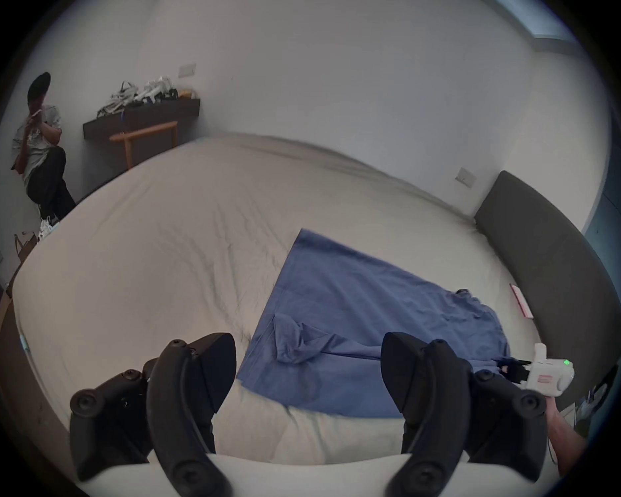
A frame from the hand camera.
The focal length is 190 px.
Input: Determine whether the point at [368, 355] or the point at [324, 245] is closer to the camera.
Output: the point at [368, 355]
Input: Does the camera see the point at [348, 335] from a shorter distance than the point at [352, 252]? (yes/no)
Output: yes
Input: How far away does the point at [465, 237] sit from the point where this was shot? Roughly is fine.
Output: 77 centimetres
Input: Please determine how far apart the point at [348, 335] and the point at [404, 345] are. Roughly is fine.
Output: 21 centimetres
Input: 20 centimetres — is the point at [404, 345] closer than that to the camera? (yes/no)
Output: yes
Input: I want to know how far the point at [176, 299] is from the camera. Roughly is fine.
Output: 24 centimetres
